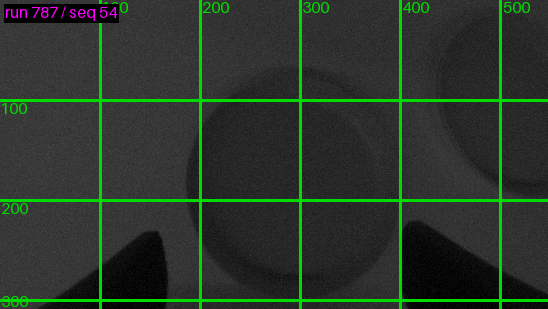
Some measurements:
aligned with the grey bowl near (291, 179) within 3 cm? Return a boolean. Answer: False
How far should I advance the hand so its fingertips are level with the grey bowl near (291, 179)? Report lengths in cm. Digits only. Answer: 20.1
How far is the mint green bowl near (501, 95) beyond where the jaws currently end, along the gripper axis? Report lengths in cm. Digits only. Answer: 28.0
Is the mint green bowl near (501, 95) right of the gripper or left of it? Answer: right
